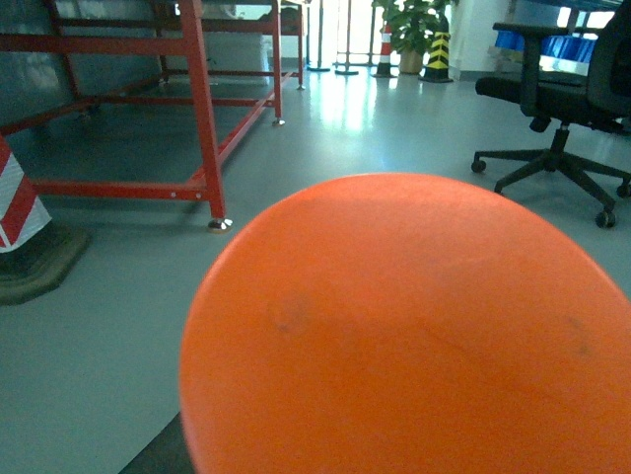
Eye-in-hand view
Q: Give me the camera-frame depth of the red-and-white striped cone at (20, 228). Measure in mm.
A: 1041mm
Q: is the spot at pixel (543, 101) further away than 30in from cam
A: yes
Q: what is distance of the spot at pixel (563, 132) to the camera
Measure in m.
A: 1.604m
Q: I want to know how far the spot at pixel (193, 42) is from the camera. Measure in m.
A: 1.026m
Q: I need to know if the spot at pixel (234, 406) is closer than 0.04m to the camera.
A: no
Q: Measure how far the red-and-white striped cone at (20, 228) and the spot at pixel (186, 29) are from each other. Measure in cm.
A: 67.9cm
